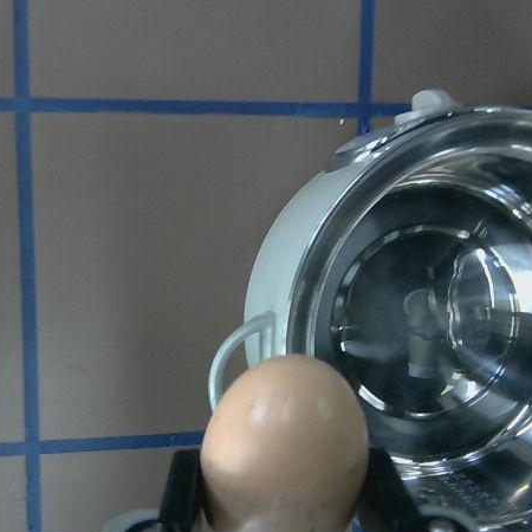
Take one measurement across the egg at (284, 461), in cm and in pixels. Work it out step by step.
Physical span ≈ 4.3 cm
Edge pixels: (200, 461), (367, 461)
Span in the image = 367 - 200 = 167 px
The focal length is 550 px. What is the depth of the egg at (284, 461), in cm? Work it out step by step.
Depth = focal length * physical span / span in the image = 550 * 4.3 / 167 = 14.2 cm
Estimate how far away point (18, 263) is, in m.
0.388
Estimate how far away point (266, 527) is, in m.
0.131
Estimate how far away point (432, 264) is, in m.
0.377
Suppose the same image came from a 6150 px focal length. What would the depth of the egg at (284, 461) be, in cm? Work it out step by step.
Depth = focal length * physical span / span in the image = 6150 * 4.3 / 167 = 158.4 cm
